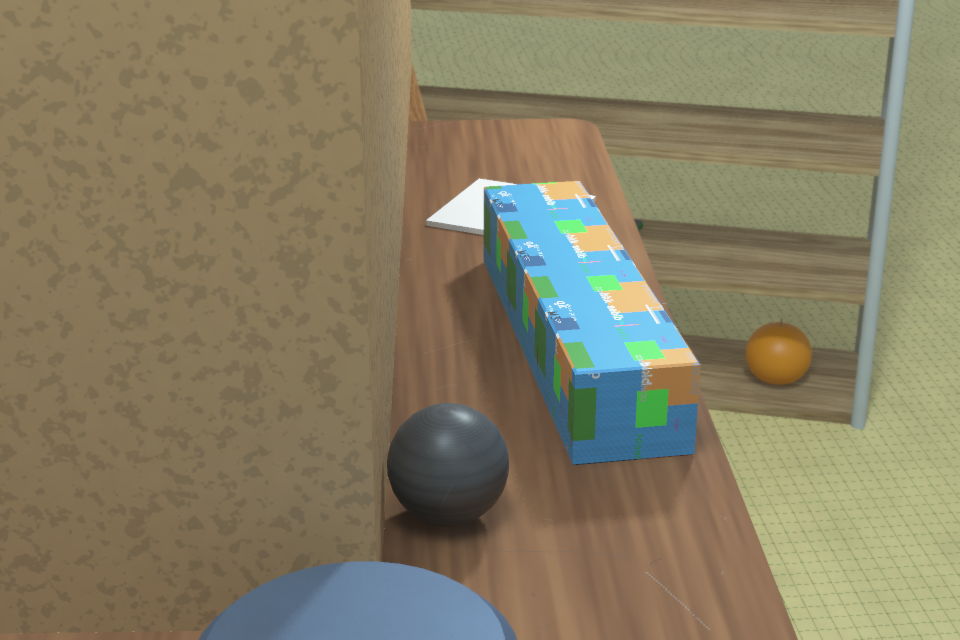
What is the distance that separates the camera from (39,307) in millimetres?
424

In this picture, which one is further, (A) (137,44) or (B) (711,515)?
(B) (711,515)

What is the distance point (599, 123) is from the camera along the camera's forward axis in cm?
185.3

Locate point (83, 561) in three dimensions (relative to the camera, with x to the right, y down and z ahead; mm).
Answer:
(-114, 70, 458)

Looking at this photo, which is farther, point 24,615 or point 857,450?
point 857,450

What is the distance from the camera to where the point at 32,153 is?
1.330ft

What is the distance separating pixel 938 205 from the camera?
2.505 metres

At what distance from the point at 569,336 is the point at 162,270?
7.37 inches

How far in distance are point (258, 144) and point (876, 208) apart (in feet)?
4.666

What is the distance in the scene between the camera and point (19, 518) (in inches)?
17.77

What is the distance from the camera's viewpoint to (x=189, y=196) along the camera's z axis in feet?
1.349

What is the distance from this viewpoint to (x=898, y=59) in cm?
166.2

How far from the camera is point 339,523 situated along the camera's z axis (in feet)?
1.491

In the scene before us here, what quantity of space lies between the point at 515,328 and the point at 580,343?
0.301 feet

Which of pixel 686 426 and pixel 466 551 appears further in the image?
pixel 686 426

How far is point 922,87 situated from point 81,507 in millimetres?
2849

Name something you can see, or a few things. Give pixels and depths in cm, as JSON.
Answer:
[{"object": "ball", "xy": [448, 464], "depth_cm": 49.8}]

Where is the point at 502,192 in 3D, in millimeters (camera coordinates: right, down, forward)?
(10, -56, 697)
